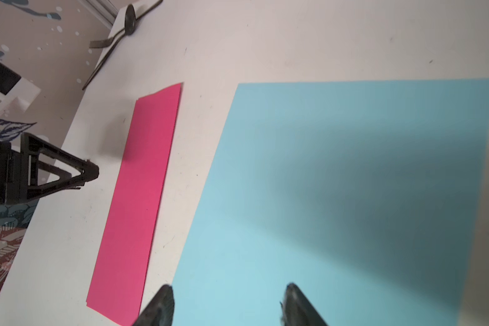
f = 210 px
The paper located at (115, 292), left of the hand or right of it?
left
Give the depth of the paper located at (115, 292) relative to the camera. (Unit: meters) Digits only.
0.262
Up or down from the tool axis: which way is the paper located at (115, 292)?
down
